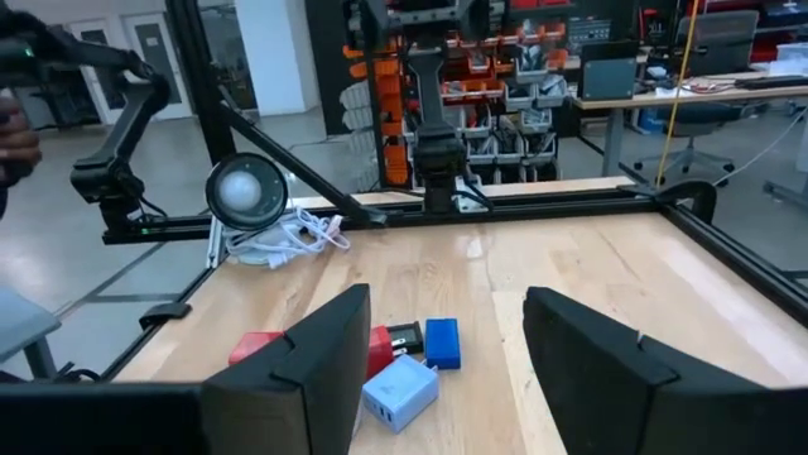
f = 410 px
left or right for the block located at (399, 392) left
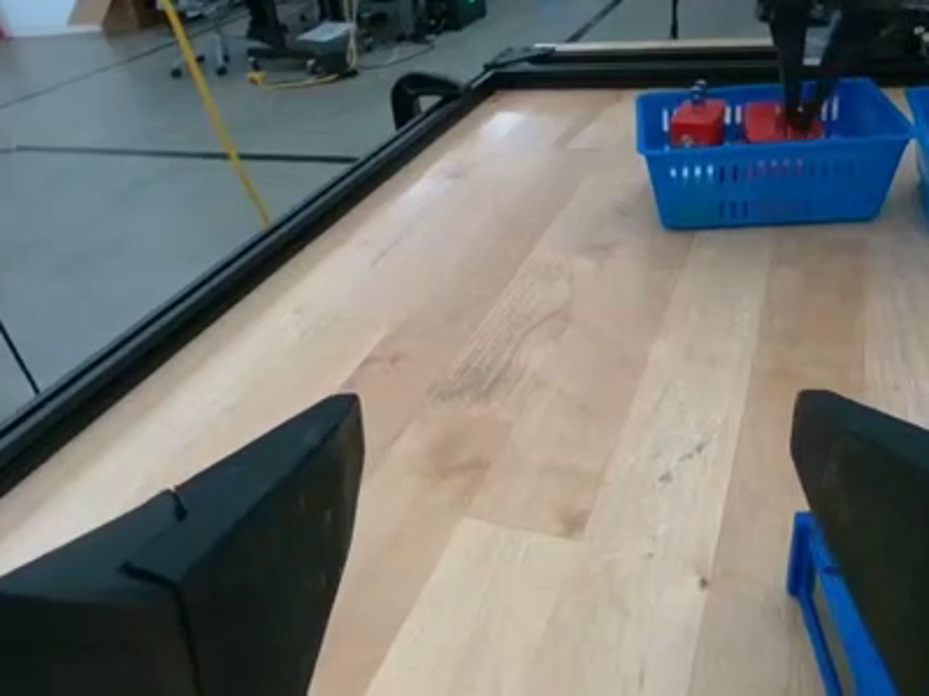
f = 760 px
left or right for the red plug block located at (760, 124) right
